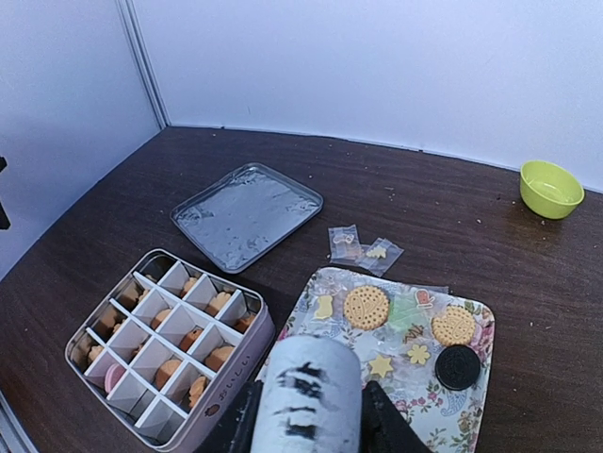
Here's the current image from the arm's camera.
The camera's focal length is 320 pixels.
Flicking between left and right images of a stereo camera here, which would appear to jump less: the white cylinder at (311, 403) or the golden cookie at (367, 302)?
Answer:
the golden cookie
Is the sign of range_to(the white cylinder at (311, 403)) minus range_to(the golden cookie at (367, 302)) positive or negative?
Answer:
negative
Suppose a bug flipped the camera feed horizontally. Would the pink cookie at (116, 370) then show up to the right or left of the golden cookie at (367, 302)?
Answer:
right
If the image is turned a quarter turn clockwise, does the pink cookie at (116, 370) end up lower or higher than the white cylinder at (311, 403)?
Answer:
higher
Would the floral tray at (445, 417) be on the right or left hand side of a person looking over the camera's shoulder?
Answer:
right
